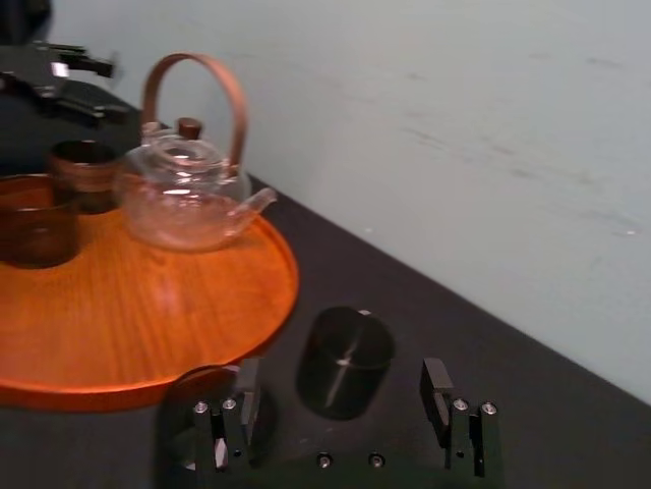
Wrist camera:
**Question:** How far into the scene is pixel (x=55, y=28), counting from the camera?
1) 34.3 inches
2) 65.6 inches
3) 18.0 inches
**Answer:** 1

**Question:** If I'm looking through this camera, how far away is the round wooden tray at pixel (x=154, y=306)?
1) 5.6 inches
2) 13.5 inches
3) 8.7 inches
**Answer:** 2

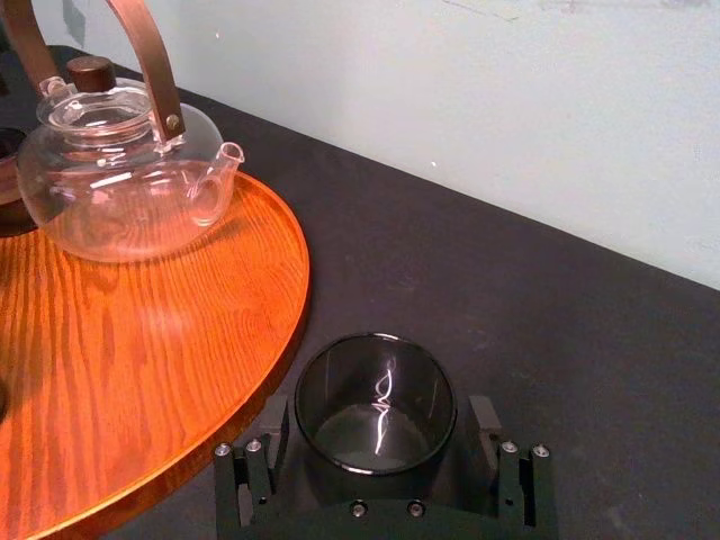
**Question:** How far into the scene is the tray at pixel (x=111, y=359), counting from the camera?
1) 85.9 inches
2) 42.0 inches
3) 10.1 inches
4) 20.6 inches
**Answer:** 3

**Question:** If I'm looking through this camera, how far away is pixel (x=695, y=147)?
1) 21.2 inches
2) 6.2 inches
3) 11.5 inches
**Answer:** 3

